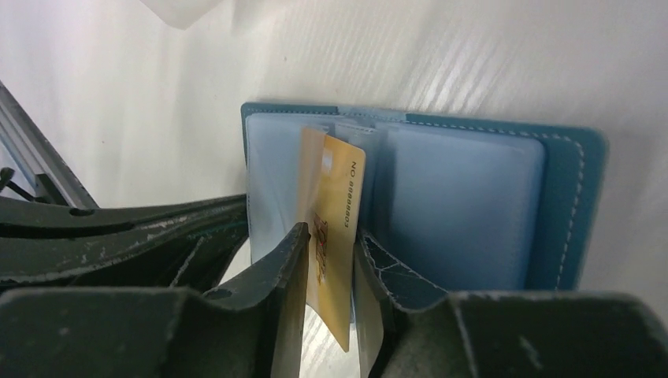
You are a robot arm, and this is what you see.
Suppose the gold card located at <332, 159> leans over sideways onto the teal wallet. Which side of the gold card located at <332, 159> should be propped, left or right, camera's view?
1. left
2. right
2
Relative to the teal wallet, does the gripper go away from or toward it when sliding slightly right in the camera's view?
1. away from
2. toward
2
